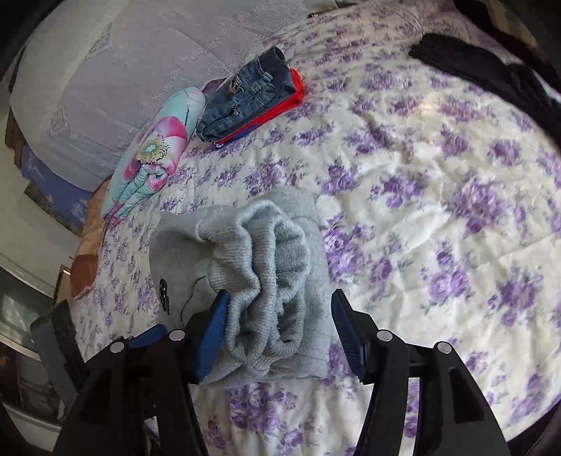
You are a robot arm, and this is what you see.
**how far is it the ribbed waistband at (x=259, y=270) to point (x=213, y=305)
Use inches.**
1.5 inches.

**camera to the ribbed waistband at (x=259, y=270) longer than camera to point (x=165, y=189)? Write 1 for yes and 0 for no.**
0

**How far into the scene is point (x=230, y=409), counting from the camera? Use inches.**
6.4 inches.

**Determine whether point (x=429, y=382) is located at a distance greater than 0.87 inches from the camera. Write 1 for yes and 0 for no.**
1

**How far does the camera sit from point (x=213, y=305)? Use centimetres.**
10.0 centimetres.

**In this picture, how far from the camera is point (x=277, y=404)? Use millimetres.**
149 millimetres.

